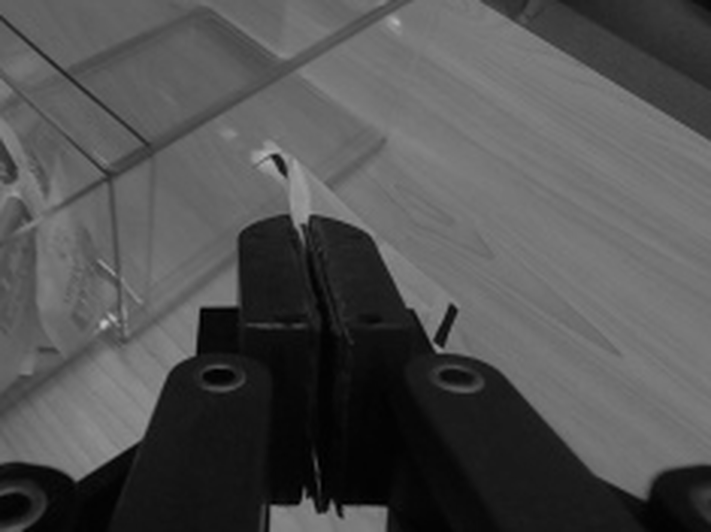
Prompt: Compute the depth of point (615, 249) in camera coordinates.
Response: 376 mm

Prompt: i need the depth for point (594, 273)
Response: 362 mm

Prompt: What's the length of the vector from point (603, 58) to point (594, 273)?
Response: 1385 mm

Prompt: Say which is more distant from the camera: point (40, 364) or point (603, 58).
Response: point (603, 58)

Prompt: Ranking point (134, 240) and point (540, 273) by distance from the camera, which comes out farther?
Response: point (540, 273)

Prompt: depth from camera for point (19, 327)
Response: 224 mm

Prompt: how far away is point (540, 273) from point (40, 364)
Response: 243 mm

